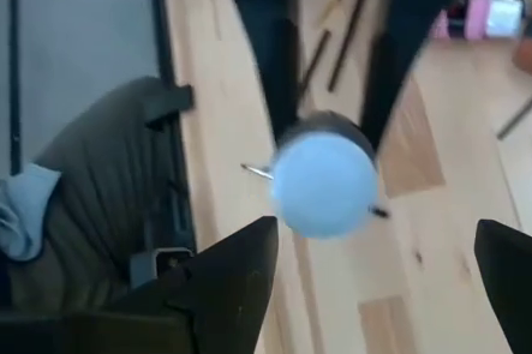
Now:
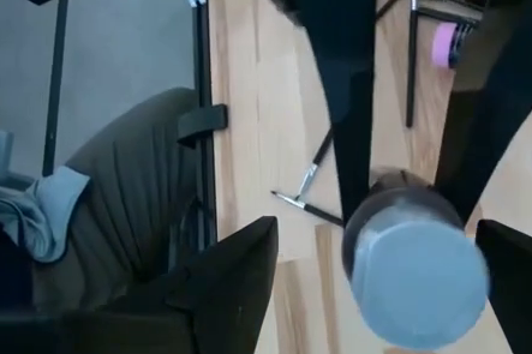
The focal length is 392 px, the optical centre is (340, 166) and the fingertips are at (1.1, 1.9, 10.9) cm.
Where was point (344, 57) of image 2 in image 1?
[263, 4]
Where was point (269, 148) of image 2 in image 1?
[236, 124]
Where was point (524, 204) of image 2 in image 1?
[480, 159]
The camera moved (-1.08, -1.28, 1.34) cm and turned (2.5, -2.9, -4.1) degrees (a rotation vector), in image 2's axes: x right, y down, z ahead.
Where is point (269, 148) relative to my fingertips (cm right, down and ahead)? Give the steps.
Match in image 1: (236, 124)
Lens distortion: small
With the camera's turn undone = (236, 124) rotated by (-2.5, 2.9, 4.1) degrees = (260, 135)
Parallax in y = 135 − 148 = -13 px
Pixels from centre = 135 − 166 = -31 px
Depth = (focal length × move down − pixels from centre × move ahead) ÷ parallax = (392 × (-1.28) − (-31) × 1.34) ÷ (-13) = (-501.76 − (-41.54)) ÷ (-13) = -460.22 ÷ (-13) = 35.4 cm
Right of the camera = (x − centre x) × depth ÷ focal length = (269 − 340) × 35.4 ÷ 392 = -6.4 cm
Down from the camera = (y − centre y) × depth ÷ focal length = (148 − 166) × 35.4 ÷ 392 = -1.6 cm
From the fingertips = (right, down, depth) − fingertips = (-6.4, -1.6, 35.4) − (1.1, 1.9, 10.9) = (-7.5, -3.5, 24.5) cm
Is that point where the fingertips would close? no
